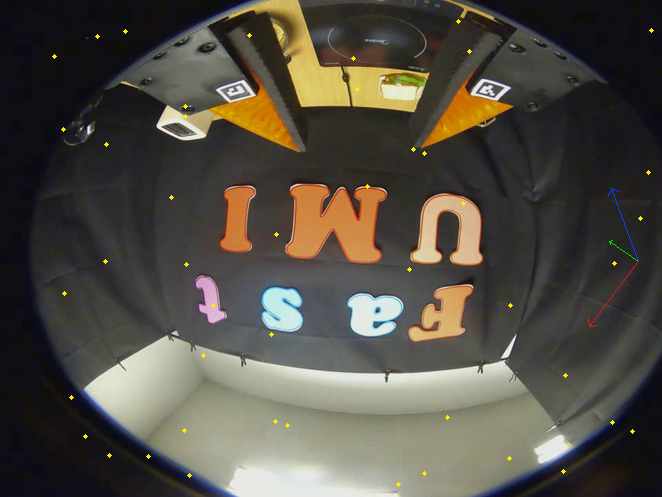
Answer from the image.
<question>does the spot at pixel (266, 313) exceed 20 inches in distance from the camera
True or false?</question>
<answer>True</answer>
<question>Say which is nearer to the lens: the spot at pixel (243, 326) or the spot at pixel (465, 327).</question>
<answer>spot at pixel (465, 327)</answer>
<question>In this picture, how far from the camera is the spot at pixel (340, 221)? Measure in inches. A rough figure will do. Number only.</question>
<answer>30</answer>
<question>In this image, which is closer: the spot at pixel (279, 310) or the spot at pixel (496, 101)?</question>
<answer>spot at pixel (496, 101)</answer>
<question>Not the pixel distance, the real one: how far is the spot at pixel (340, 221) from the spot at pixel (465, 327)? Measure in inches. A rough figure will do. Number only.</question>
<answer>32</answer>
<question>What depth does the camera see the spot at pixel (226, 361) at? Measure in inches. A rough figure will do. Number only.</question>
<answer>65</answer>
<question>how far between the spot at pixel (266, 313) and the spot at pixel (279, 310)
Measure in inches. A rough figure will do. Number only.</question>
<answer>3</answer>
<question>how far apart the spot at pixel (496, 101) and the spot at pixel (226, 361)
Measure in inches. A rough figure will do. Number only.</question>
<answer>91</answer>
